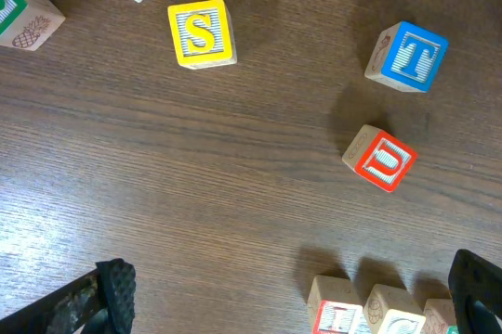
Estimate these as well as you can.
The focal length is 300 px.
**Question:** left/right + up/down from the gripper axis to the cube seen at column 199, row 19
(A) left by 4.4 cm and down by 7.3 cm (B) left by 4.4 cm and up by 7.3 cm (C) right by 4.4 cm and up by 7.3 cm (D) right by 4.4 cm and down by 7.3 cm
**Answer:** (B) left by 4.4 cm and up by 7.3 cm

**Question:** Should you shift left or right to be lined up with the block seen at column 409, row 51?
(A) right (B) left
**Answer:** (A) right

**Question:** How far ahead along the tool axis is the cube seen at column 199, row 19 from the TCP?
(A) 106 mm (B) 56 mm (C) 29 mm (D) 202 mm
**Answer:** (A) 106 mm

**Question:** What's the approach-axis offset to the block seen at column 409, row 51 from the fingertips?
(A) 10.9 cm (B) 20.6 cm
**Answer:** (A) 10.9 cm

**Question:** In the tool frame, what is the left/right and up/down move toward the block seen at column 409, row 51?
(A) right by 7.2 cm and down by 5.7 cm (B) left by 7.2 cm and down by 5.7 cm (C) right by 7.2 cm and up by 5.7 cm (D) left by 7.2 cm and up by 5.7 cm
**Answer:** (C) right by 7.2 cm and up by 5.7 cm

